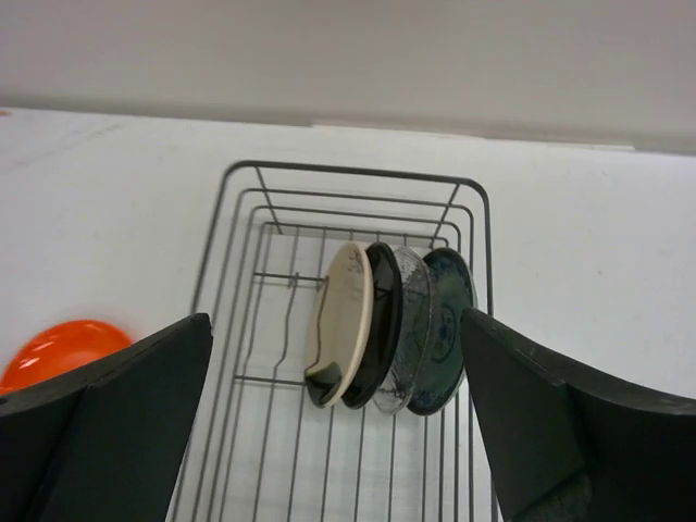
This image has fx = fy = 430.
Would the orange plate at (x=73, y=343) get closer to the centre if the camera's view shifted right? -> no
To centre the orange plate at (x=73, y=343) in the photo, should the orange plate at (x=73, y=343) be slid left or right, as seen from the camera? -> right
